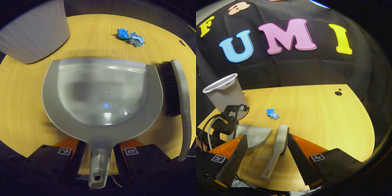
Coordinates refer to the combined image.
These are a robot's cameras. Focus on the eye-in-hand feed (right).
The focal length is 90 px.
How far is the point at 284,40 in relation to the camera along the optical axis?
20.15 inches

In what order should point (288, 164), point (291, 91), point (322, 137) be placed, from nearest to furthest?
point (288, 164) < point (322, 137) < point (291, 91)

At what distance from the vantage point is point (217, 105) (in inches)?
11.99

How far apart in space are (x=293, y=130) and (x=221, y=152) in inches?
13.26

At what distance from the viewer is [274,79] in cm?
72.7

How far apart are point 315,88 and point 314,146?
2.105 ft

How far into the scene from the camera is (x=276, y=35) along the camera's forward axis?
480mm

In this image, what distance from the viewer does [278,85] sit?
2.512 ft

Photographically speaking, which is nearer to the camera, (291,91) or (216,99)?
(216,99)

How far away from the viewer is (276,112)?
483mm

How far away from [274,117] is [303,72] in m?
0.461

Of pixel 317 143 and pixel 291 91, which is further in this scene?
pixel 291 91

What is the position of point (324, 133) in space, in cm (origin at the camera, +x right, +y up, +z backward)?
(14.7, -17.0, -34.3)

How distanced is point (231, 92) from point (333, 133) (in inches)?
20.56

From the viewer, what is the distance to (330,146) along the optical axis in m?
0.280

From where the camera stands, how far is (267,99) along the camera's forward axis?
0.608 meters

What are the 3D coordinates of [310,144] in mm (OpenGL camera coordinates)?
(29, -72, -107)
